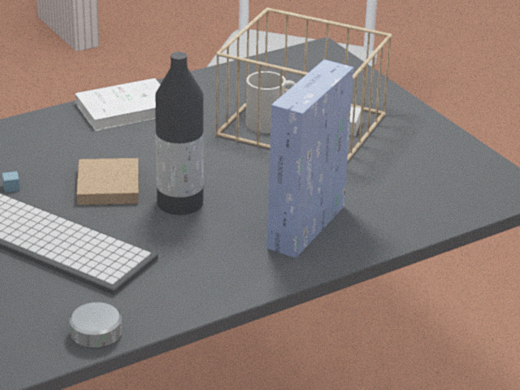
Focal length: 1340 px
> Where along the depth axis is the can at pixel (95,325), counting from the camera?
Its depth is about 217 centimeters.
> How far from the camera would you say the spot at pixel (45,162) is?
That's 266 centimeters.
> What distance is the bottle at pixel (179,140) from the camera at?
Somewhere near 243 centimeters.
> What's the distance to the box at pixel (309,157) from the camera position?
About 233 centimeters.
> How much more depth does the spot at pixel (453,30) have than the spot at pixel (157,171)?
About 259 centimeters.
